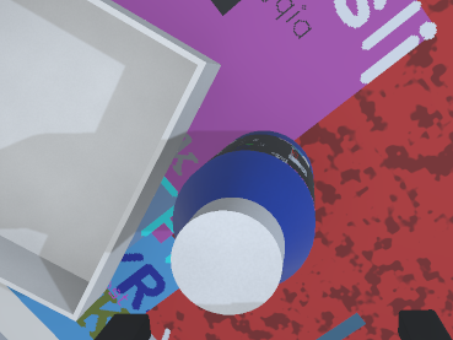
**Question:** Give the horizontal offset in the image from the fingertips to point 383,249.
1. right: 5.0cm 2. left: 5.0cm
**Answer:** 1

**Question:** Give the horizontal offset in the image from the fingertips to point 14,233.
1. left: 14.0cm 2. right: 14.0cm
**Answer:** 1

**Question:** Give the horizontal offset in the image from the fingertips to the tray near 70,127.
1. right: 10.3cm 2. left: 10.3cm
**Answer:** 2

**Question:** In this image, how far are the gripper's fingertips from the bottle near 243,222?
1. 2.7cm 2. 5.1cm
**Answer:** 1

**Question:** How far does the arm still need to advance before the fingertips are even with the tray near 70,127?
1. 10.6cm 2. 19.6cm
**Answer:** 1

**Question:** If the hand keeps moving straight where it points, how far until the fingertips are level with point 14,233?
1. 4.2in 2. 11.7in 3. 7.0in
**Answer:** 1

